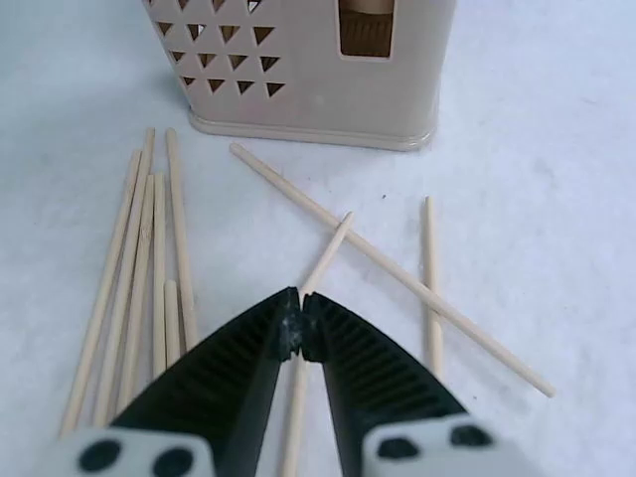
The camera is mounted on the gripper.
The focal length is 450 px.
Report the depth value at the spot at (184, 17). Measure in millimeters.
203
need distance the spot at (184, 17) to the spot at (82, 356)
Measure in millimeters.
159
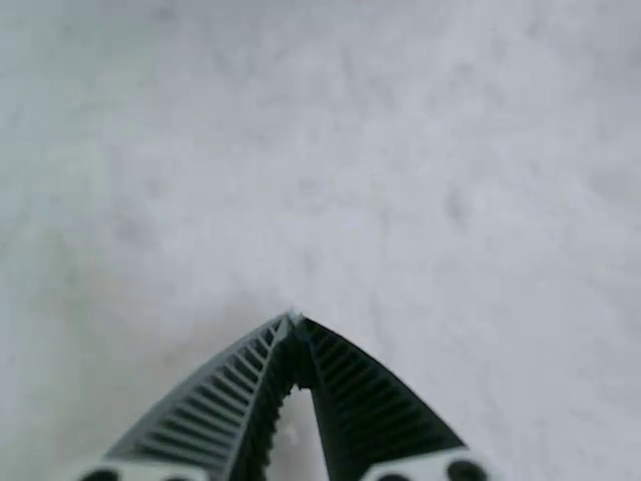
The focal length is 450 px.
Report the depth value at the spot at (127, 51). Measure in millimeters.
152
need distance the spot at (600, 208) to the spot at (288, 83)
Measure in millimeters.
97
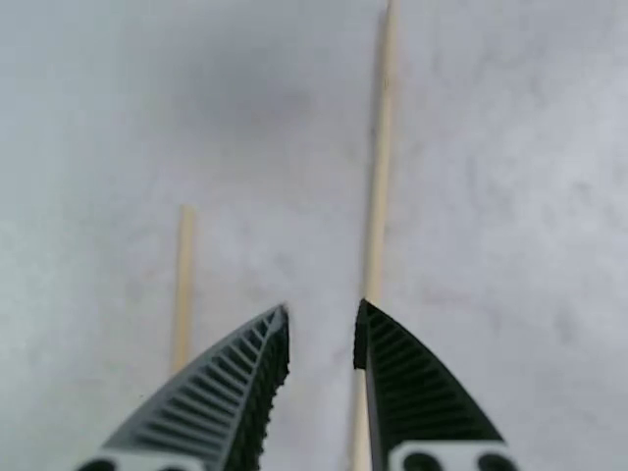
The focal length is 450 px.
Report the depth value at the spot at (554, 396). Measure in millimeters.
153
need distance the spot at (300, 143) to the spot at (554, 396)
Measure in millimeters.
128
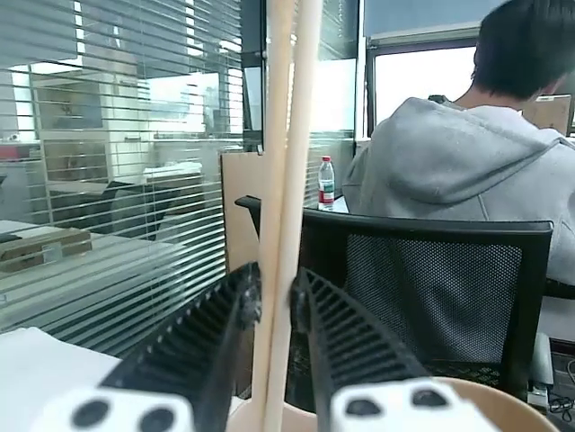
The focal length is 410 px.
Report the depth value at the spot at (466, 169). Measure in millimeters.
631
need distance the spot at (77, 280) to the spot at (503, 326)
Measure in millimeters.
778
